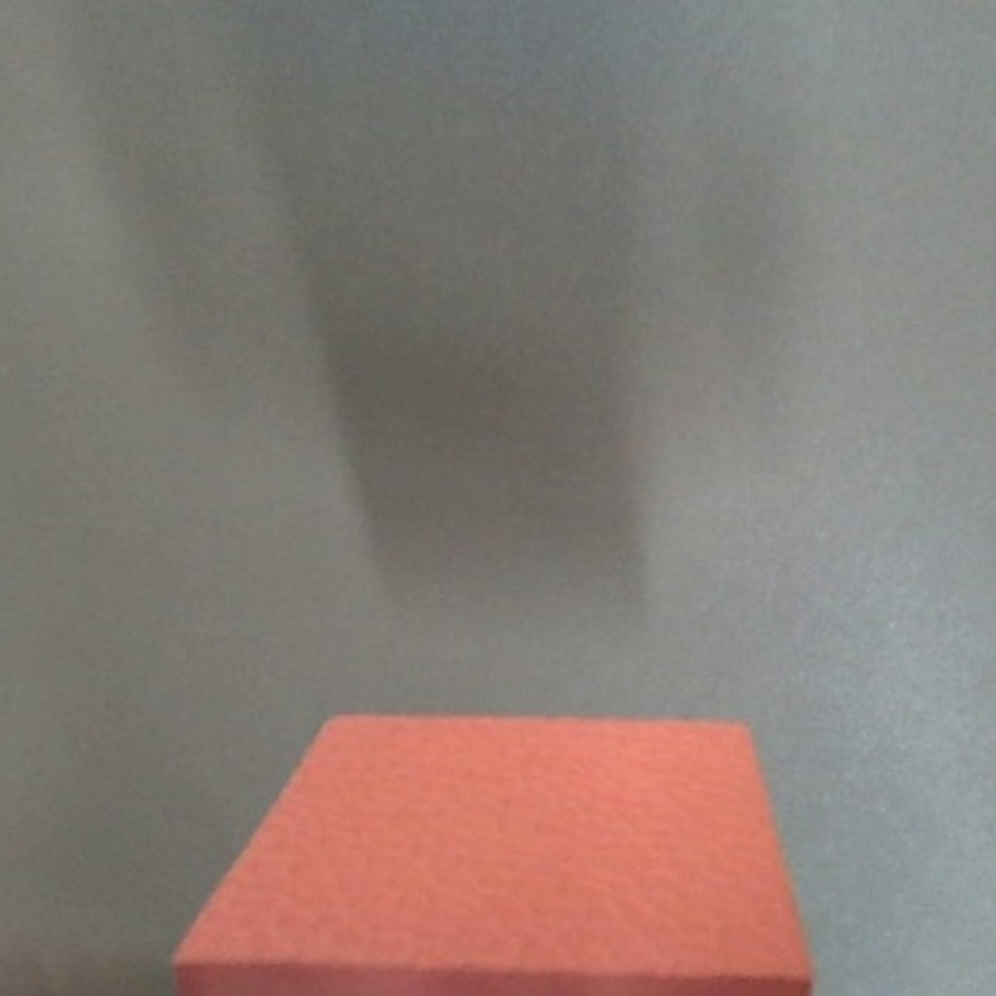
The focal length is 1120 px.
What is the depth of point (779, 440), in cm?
24.8
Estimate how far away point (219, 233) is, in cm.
24.6
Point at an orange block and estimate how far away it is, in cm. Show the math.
Location: (492, 977)
Opposite edges: (179, 990), (810, 990)
Size in the image = 810 - 179 = 631 px
Real size ≈ 5.9 cm
Depth = focal length · real size / size in the image = 1120 · 5.9 / 631 = 10.5 cm
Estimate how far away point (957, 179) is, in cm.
22.8
